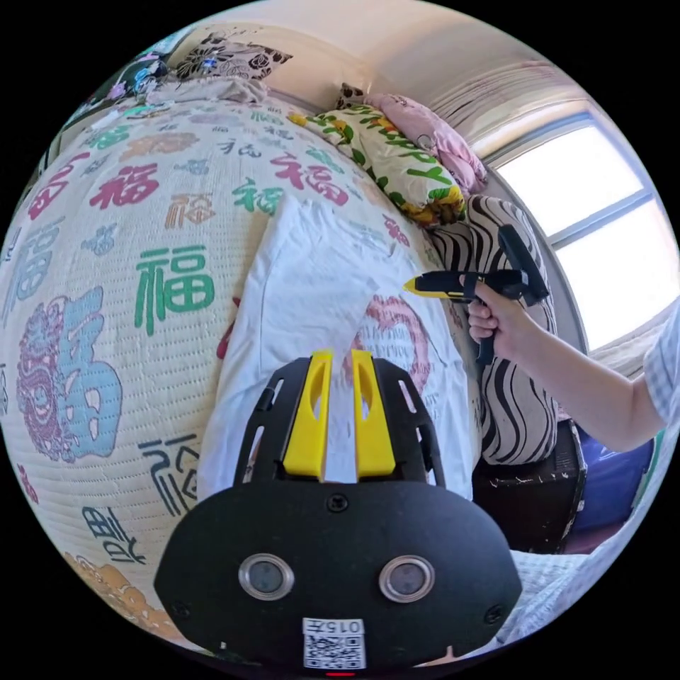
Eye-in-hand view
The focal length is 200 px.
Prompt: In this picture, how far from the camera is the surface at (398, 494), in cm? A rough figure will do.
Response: roughly 5 cm

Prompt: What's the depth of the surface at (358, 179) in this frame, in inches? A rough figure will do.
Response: roughly 23 in

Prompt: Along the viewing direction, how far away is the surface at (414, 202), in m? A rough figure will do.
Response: roughly 0.65 m

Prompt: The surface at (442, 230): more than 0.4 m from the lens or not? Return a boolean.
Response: true

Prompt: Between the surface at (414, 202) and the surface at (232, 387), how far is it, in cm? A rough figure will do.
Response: roughly 88 cm

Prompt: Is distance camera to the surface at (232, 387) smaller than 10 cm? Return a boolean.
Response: false

